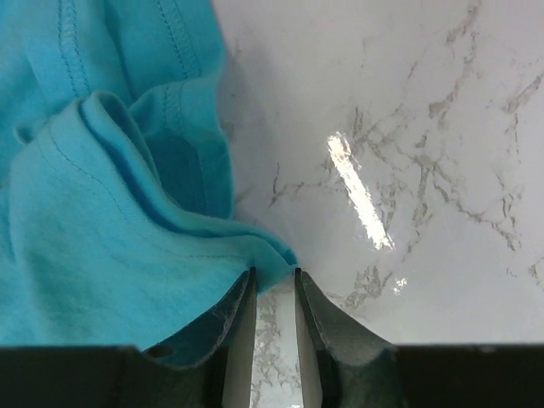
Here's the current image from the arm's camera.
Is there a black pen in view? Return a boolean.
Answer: false
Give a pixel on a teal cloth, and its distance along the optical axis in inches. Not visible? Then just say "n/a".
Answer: 121,209, 5.0 in
